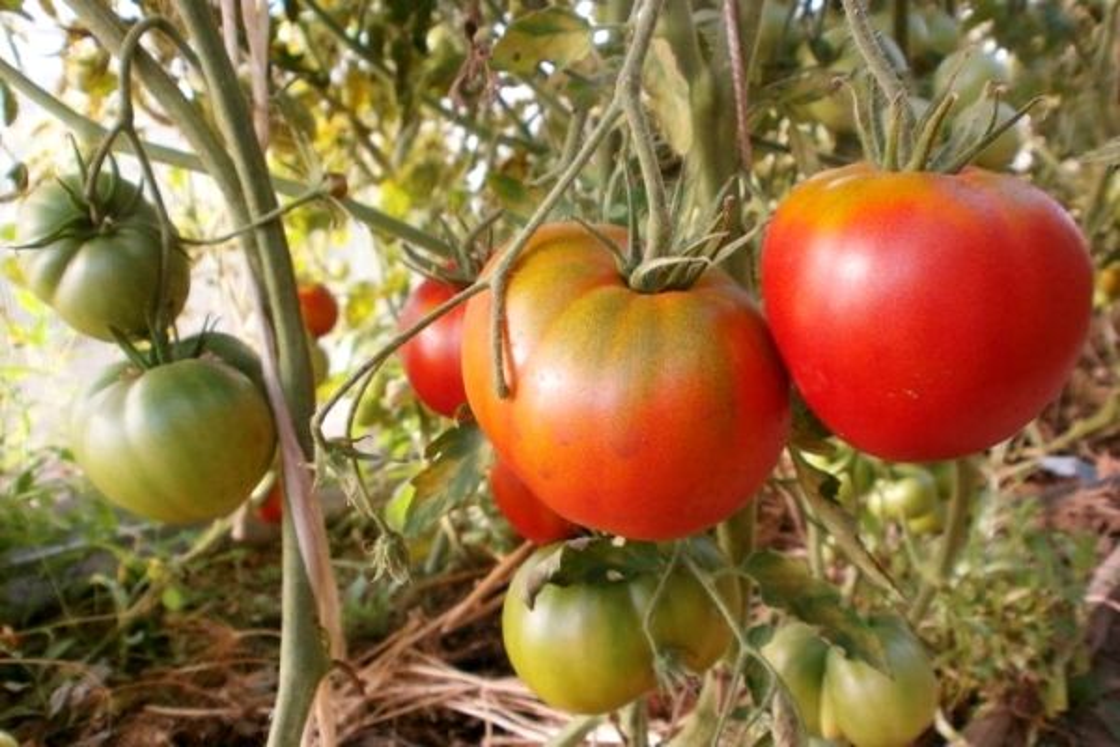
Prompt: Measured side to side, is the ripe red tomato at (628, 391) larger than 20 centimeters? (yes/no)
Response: no

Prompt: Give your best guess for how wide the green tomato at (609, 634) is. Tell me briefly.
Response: I'd estimate 8.0 centimeters.

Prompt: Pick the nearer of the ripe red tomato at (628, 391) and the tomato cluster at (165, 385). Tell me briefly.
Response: The closer one is the ripe red tomato.

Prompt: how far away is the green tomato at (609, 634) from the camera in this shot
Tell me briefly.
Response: Approximately 52.7 centimeters.

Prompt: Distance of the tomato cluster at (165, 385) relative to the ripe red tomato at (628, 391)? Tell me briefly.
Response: Around 18.4 centimeters.

